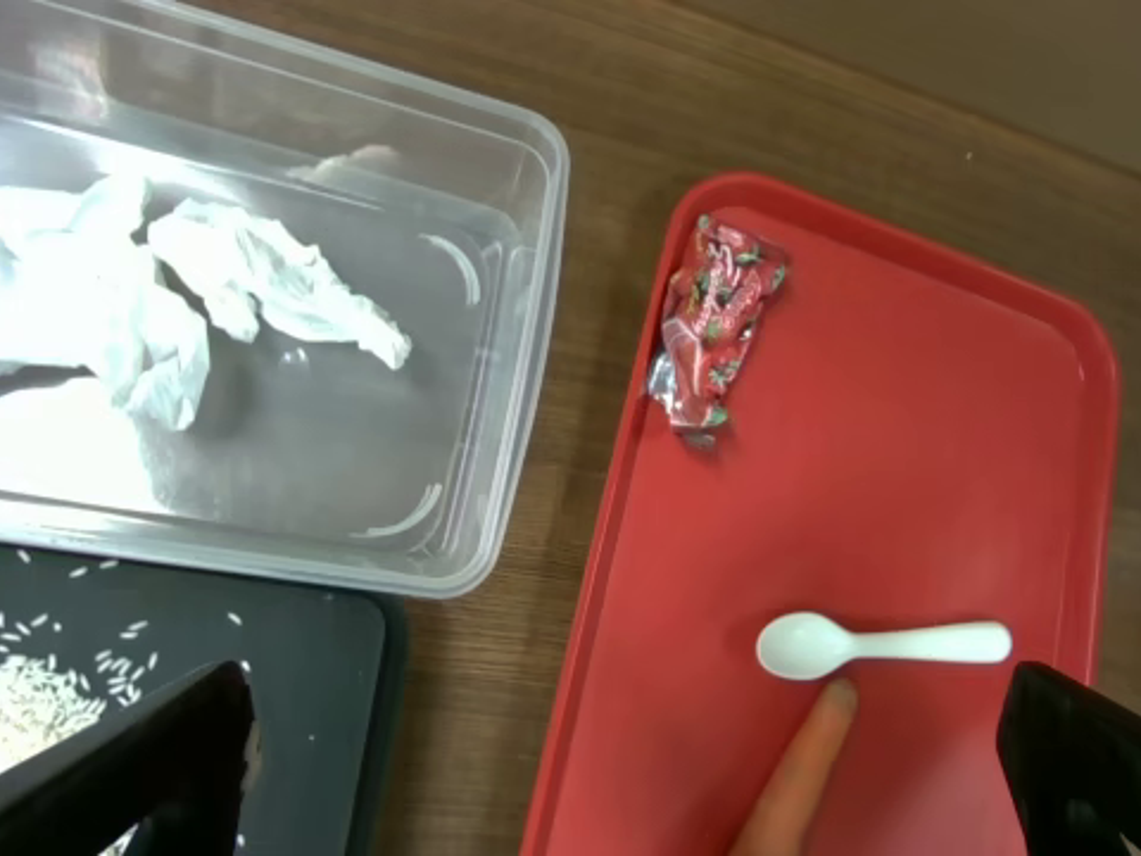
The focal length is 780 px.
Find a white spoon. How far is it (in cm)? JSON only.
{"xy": [809, 645], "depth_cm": 38.6}
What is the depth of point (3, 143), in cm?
32.6
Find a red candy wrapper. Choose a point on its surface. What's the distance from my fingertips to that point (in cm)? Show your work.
Where the fingertips would meet: pixel (625, 702), depth: about 9.5 cm
Red candy wrapper: pixel (723, 284), depth: about 40.3 cm
Ahead = object depth - fingertip depth = 40.3 - 9.5 = 30.8 cm
Right of the fingertips: about 4.8 cm
Down from the fingertips: about -10.9 cm
Total distance = sqrt(ahead^2 + right^2 + down^2) = sqrt(30.8^2 + 4.8^2 + (-10.9)^2) = 33.0 cm
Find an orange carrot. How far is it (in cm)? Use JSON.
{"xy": [809, 752], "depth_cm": 37.3}
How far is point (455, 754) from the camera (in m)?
0.346
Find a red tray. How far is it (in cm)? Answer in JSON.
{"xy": [887, 507], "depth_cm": 42.7}
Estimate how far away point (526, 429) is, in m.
0.278
